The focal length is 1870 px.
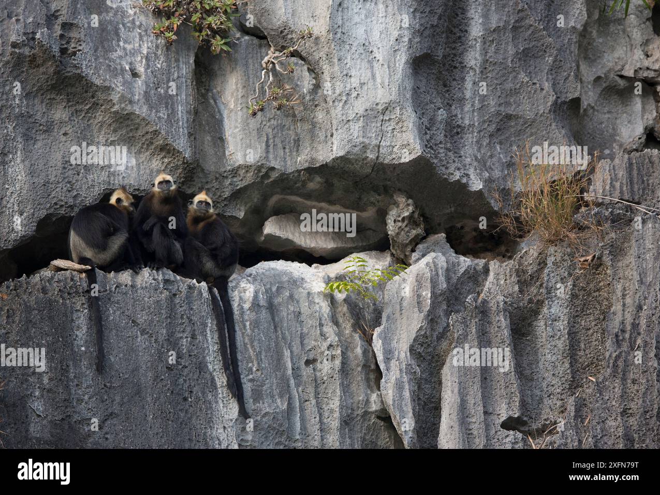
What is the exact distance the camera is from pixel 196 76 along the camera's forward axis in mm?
17764

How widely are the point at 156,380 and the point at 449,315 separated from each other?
2689 mm

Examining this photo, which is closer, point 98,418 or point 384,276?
point 98,418

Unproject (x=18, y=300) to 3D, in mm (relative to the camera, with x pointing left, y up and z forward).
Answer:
(2400, -405, 14412)

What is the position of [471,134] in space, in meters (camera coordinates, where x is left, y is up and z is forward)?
(-1.35, 1.07, 17.75)

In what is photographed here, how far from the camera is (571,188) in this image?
635 inches

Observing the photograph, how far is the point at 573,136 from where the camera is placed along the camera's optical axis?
18.4m

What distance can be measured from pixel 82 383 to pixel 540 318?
3845 millimetres

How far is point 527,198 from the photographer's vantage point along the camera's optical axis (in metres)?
16.7

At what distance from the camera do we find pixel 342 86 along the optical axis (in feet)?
56.4

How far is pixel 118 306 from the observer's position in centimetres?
1466

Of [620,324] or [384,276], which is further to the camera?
[384,276]

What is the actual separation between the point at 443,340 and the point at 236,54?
4016mm

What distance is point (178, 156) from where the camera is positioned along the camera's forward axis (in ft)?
55.8

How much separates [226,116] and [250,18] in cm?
100

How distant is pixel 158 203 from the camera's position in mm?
16170

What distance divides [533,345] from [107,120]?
4.41 meters

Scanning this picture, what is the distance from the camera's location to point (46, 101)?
16685mm

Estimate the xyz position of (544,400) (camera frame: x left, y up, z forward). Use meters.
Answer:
(-1.70, -1.21, 14.82)

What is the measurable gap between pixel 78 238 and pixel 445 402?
3.30 m
